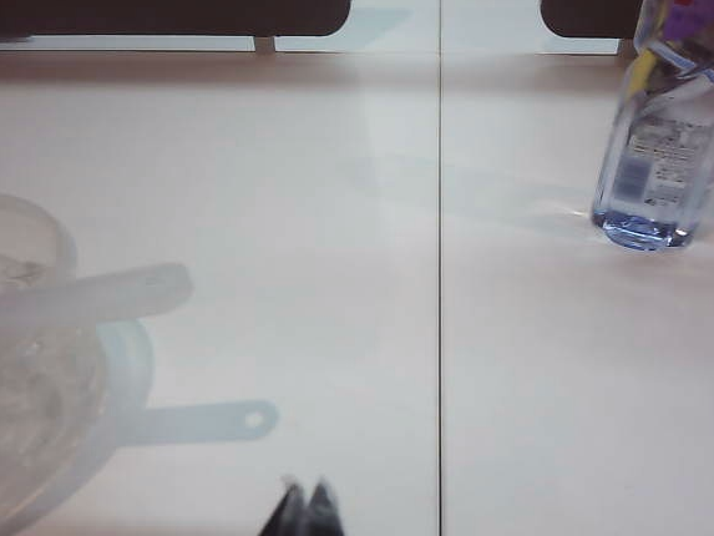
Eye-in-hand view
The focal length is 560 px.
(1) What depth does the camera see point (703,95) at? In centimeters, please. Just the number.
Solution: 29.0
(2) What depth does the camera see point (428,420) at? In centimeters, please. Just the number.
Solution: 25.1
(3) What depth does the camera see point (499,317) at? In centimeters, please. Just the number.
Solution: 30.2
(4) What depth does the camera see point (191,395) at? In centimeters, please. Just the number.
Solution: 26.7
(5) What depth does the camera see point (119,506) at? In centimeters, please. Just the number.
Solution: 22.4
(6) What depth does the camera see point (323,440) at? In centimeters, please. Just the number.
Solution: 24.5
